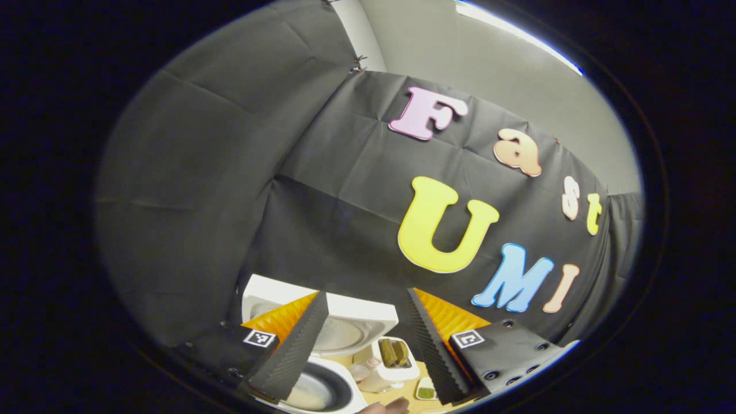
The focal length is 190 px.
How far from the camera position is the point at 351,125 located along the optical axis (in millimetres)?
830

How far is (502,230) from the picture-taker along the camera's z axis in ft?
2.003

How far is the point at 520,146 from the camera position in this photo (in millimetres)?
631

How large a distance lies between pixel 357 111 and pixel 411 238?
0.772 metres

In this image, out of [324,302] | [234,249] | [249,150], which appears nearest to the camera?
[324,302]

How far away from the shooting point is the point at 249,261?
0.775 metres

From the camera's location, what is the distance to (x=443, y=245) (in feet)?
2.161

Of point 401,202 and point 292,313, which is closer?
point 292,313

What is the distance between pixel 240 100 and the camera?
41.0 cm

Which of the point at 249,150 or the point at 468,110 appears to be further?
the point at 468,110

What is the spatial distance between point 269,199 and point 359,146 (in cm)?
52.0

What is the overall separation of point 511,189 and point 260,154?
109.5 centimetres

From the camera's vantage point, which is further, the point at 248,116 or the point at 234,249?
the point at 234,249

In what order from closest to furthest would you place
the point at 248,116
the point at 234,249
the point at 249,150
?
the point at 248,116 → the point at 249,150 → the point at 234,249

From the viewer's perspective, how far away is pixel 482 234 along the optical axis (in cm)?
62.1

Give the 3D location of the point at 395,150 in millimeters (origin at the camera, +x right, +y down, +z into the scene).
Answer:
(112, -291, 760)

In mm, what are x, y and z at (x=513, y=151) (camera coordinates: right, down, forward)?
(695, -315, 639)

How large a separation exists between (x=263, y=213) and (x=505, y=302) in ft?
4.097

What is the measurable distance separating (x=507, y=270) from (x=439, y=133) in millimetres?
762

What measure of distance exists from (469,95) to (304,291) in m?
1.205

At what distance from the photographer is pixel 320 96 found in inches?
31.14

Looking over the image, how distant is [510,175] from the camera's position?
634 mm

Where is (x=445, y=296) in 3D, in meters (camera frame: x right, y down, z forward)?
(0.306, 0.401, 0.612)
